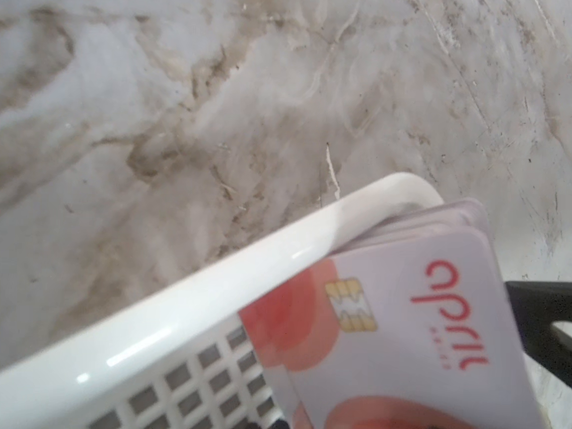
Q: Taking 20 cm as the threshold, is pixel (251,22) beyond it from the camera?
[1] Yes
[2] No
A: [2]
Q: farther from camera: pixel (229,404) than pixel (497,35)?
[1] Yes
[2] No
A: [2]
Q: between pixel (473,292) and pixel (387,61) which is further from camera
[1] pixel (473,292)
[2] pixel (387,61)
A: [2]
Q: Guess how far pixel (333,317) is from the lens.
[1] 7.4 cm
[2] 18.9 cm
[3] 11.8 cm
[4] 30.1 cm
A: [1]
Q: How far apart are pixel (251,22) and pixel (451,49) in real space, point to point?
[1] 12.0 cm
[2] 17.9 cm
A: [1]
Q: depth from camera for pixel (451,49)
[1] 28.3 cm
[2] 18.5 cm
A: [2]
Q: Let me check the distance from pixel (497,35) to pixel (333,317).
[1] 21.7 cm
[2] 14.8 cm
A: [1]
